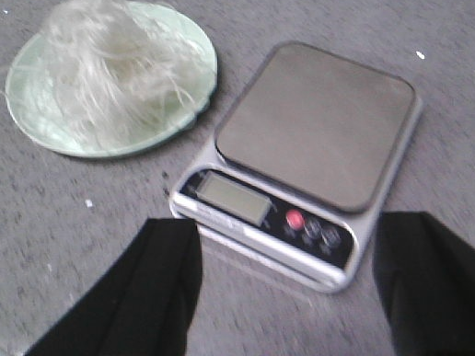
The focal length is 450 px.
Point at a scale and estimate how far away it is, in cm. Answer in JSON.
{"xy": [286, 185], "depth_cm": 34.2}
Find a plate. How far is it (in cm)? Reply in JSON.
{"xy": [23, 85], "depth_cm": 40.8}
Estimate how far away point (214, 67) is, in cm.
41.8
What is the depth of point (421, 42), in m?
0.48
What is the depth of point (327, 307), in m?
0.33
